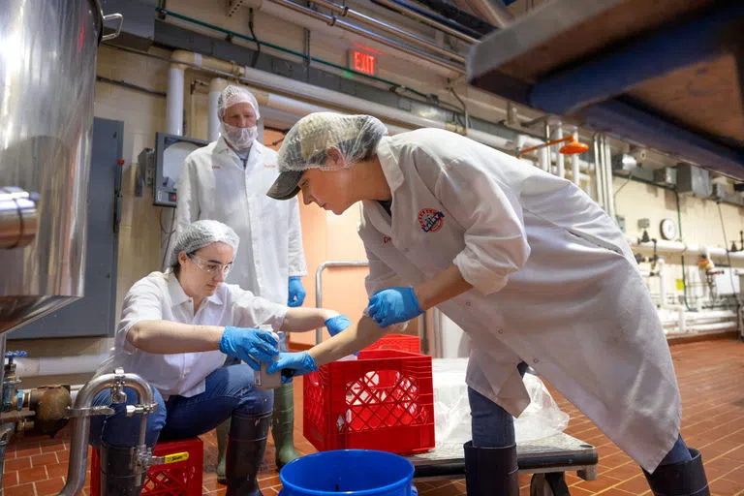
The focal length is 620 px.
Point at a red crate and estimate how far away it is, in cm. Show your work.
Location: (371, 403)
Edges: (303, 410), (433, 397)
Size in pixels = sqrt((433 - 303)^2 + (410 - 397)^2) = 131 px
Real size ≈ 38.2 cm
Depth = focal length * real size / size in pixels = 620 * 38.2 / 131 = 180.8 cm
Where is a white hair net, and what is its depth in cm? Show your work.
Location: (326, 137)
Edges: (279, 151), (387, 128)
Size in pixels = sqrt((387 - 279)^2 + (151 - 128)^2) = 110 px
Real size ≈ 25.9 cm
Depth = focal length * real size / size in pixels = 620 * 25.9 / 110 = 146.0 cm
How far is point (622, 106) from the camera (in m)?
0.91
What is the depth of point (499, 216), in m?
1.32
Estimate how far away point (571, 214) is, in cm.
145.6
